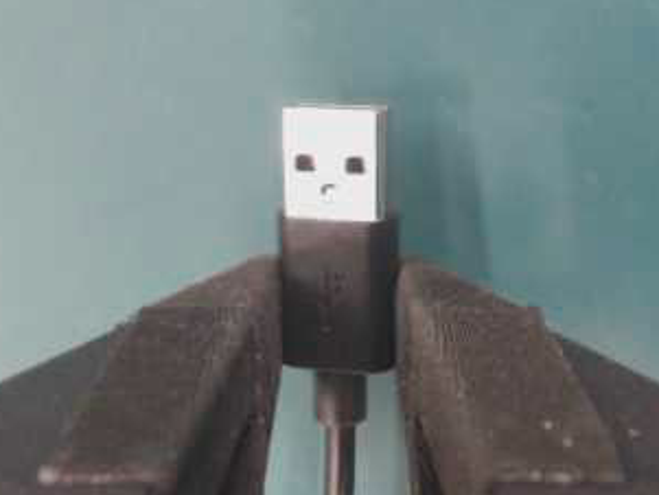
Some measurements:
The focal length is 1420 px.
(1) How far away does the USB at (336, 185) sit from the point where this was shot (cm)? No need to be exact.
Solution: 16
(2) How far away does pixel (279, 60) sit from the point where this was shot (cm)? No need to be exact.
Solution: 17
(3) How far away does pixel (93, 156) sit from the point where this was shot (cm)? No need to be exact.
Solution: 18
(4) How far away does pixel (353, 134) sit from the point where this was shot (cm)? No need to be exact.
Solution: 16
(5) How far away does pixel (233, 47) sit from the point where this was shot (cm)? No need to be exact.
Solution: 17
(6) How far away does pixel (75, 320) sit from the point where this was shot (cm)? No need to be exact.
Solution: 18
